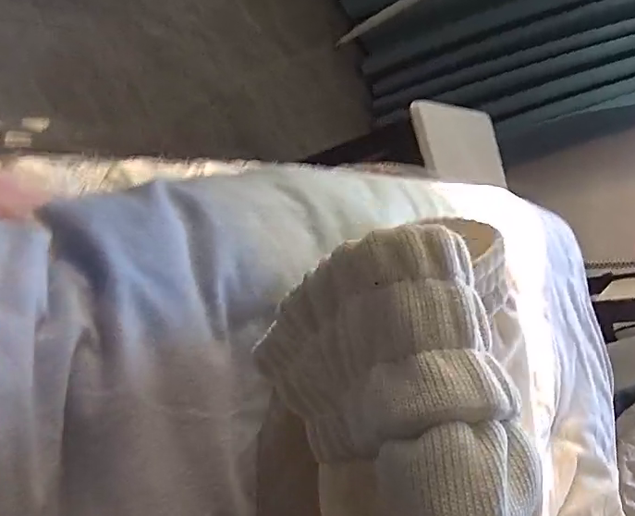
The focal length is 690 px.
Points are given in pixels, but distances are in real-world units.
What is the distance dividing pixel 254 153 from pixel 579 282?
0.879 metres

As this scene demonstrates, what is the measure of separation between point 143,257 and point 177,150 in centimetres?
106.7

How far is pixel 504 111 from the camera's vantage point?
69.57 inches

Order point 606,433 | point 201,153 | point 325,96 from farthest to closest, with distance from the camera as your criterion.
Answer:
point 325,96, point 201,153, point 606,433

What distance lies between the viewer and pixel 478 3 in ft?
5.853

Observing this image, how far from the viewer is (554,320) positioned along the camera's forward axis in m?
0.645

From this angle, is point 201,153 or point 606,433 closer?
point 606,433

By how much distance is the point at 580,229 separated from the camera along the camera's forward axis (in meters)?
1.759

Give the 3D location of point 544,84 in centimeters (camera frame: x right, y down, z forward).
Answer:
(57.9, -47.1, 171.0)

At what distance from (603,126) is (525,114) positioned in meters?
0.207

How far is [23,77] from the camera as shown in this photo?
3.320 ft

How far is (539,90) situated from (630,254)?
0.502 meters

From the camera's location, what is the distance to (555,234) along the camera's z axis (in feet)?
2.345

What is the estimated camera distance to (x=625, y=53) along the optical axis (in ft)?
5.195

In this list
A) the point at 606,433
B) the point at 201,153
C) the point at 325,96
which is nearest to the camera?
the point at 606,433

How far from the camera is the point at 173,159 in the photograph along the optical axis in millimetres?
1256

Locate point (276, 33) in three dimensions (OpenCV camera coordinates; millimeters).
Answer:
(-117, -560, 1663)

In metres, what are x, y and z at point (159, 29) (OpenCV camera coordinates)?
(-0.328, -0.459, 1.307)

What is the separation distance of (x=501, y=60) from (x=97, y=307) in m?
1.732

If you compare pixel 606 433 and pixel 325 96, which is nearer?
pixel 606 433

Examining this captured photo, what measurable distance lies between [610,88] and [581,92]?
78 millimetres

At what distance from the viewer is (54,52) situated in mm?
1074
